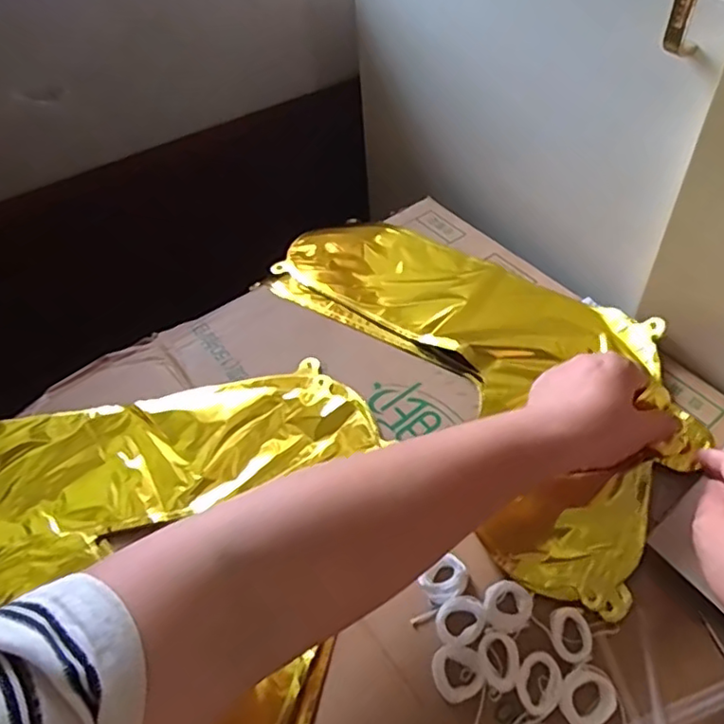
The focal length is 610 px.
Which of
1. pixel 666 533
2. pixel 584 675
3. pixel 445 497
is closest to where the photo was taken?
pixel 445 497

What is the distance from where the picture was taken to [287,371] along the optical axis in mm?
518

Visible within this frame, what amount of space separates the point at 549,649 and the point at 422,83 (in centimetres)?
73.7

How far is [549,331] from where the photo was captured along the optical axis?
51.6 cm

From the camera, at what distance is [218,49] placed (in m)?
0.847

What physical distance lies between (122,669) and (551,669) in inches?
9.42

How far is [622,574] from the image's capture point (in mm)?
394

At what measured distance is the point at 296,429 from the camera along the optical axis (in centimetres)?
47.7

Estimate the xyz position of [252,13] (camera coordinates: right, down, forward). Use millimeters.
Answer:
(-150, -477, 797)

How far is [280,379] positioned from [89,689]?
11.79 inches

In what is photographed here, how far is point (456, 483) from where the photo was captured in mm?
332

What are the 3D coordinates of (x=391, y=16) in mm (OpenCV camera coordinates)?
(37, -441, 736)

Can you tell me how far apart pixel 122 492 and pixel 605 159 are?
742mm

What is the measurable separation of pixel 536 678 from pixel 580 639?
0.117ft

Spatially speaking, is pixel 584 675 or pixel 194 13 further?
pixel 194 13

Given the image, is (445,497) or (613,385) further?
(613,385)

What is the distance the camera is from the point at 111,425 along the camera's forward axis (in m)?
0.492

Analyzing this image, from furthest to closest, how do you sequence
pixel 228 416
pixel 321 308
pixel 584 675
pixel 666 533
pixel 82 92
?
pixel 82 92
pixel 321 308
pixel 228 416
pixel 666 533
pixel 584 675

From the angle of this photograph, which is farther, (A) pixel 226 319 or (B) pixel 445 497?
(A) pixel 226 319

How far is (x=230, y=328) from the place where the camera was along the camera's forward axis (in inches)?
22.15

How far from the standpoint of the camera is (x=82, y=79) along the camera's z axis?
2.300 feet

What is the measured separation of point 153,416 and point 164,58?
60.2 cm

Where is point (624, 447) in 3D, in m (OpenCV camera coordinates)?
(0.172, 0.054, 0.404)
